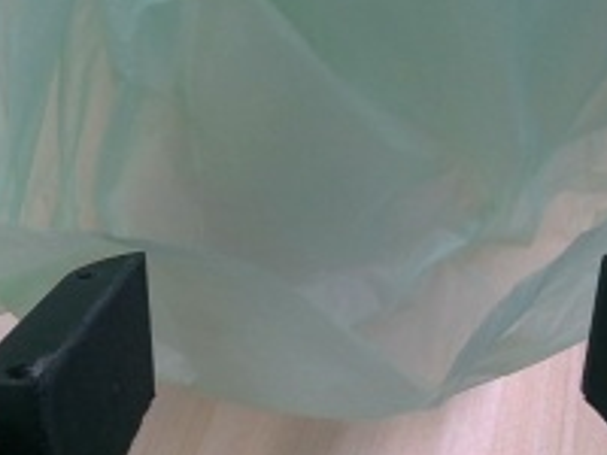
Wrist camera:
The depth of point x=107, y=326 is 0.086 m.
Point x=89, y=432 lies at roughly 0.078 m from the camera.
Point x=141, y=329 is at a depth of 0.103 m.
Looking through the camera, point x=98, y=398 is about 0.082 m away.
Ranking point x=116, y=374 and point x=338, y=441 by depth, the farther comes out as point x=338, y=441.
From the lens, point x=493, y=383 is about 0.206 m away.
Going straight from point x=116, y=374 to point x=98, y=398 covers 0.007 m.
